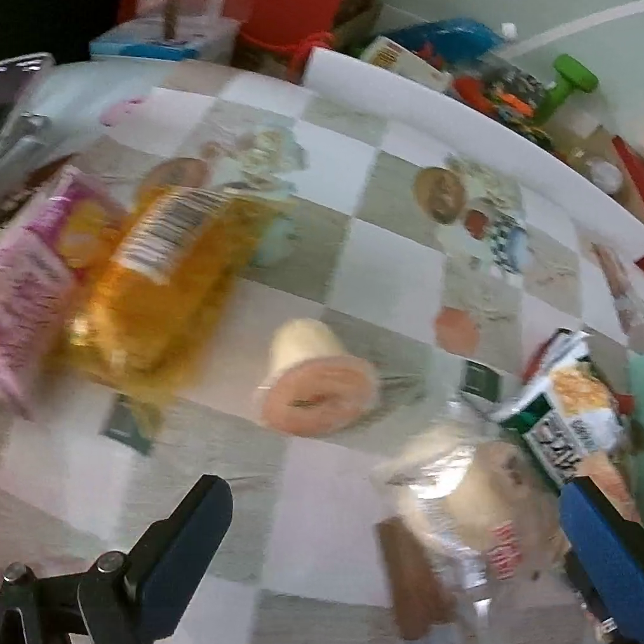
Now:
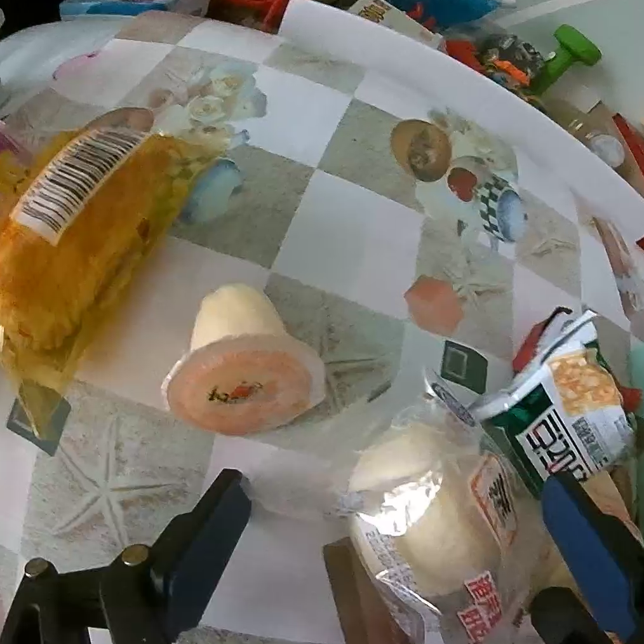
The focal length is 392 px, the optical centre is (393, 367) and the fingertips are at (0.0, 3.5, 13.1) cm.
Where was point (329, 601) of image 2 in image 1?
[380, 571]
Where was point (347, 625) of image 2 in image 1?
[394, 591]
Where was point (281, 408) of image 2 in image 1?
[344, 413]
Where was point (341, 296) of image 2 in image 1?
[381, 326]
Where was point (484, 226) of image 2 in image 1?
[495, 261]
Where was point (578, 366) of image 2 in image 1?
[573, 377]
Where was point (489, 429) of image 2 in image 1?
[503, 429]
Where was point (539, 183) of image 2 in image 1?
[543, 217]
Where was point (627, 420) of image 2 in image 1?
[618, 421]
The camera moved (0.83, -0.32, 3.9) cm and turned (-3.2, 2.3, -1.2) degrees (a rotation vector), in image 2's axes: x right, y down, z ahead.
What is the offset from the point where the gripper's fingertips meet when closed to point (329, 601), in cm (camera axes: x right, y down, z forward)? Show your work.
Same point in image 1: (380, 571)
Lens distortion: too large to triangulate
Estimated depth ≈ 11.5 cm
Right of the camera ≈ -2.2 cm
Down from the camera ≈ 8.0 cm
Offset = (right, down, depth) - fingertips = (-2.2, 8.0, 11.5) - (0.0, 3.5, 13.1) = (-2.2, 4.5, -1.6) cm
Between the fingers? no
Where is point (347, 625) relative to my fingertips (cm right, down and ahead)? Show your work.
Same point in image 1: (394, 591)
Lens distortion: too large to triangulate
Estimated depth ≈ 11.5 cm
Right of the camera ≈ -1.6 cm
Down from the camera ≈ 9.0 cm
Offset = (right, down, depth) - fingertips = (-1.6, 9.0, 11.5) - (0.0, 3.5, 13.1) = (-1.6, 5.5, -1.6) cm
Between the fingers? no
